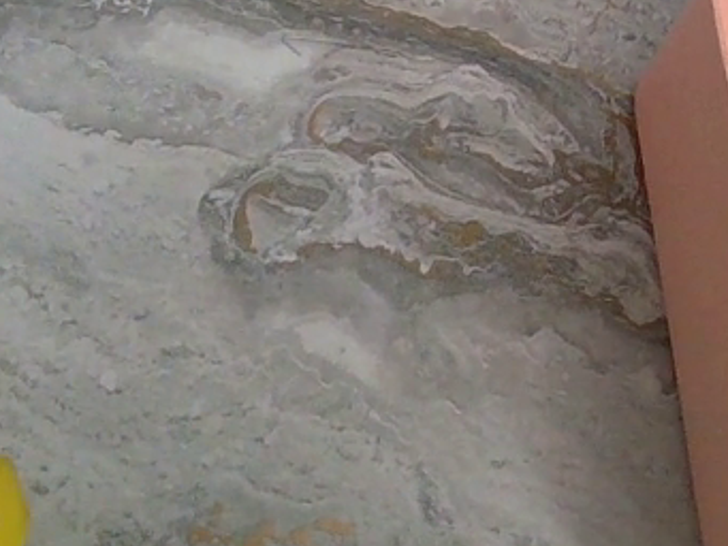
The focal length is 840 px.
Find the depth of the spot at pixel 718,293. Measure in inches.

5.8

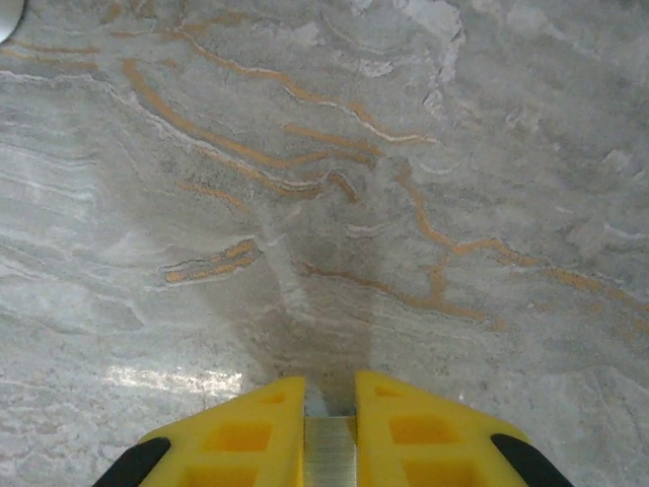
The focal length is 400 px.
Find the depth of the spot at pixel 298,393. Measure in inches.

3.2

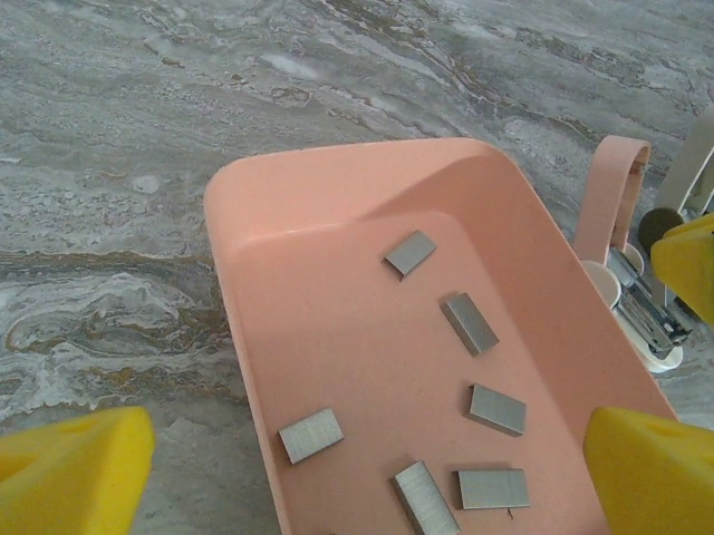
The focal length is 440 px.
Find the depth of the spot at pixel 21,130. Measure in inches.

7.4

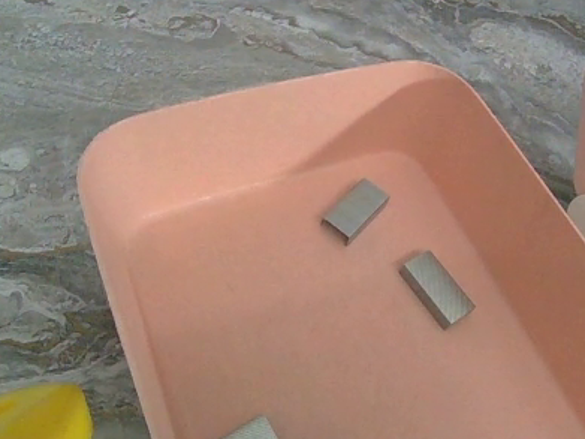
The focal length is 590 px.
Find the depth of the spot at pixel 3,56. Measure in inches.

9.4

